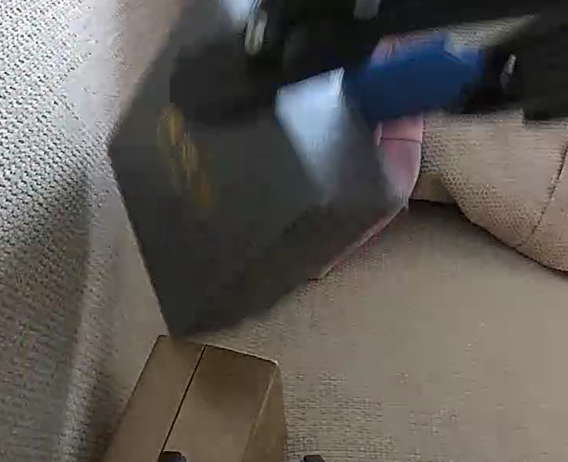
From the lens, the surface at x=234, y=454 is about 139 mm away.
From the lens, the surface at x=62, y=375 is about 158 mm away.
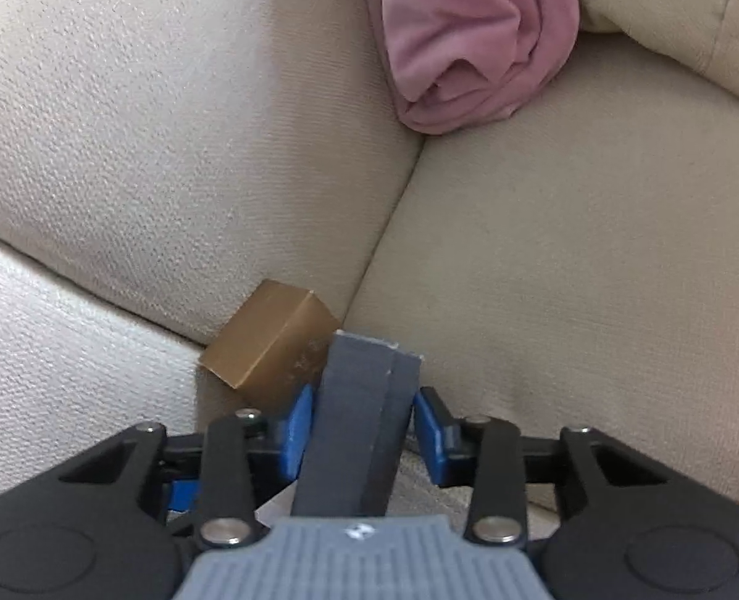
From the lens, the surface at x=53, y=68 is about 151 mm away.
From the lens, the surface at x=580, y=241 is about 201 mm away.
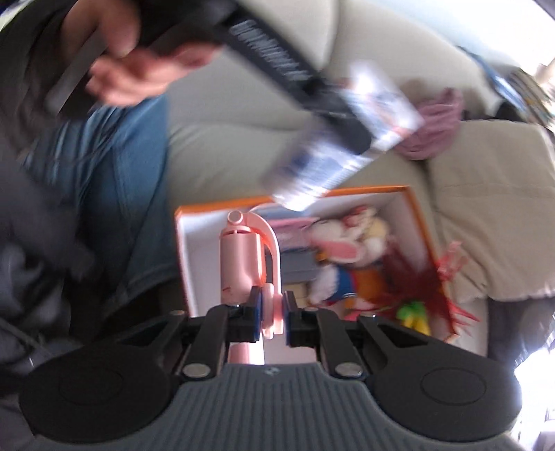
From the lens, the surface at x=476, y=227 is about 370 mm away.
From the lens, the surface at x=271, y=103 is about 441 mm away.
